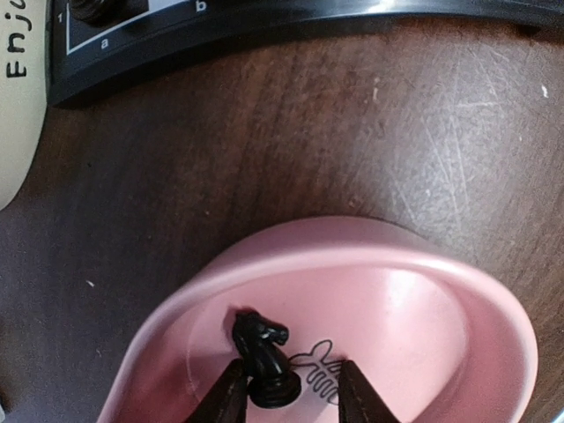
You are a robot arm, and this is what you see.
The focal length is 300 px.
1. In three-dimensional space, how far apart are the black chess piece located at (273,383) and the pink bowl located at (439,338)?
59 millimetres
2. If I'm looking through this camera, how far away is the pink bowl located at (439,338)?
89 millimetres
